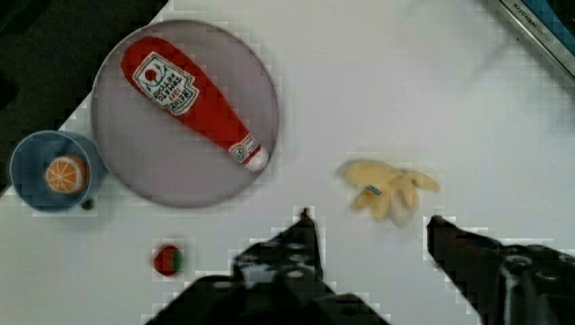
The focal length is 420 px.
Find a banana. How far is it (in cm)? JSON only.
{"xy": [388, 190], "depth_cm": 56.9}
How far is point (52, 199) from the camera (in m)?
0.544
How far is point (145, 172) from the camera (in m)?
0.569
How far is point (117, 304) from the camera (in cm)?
55.9
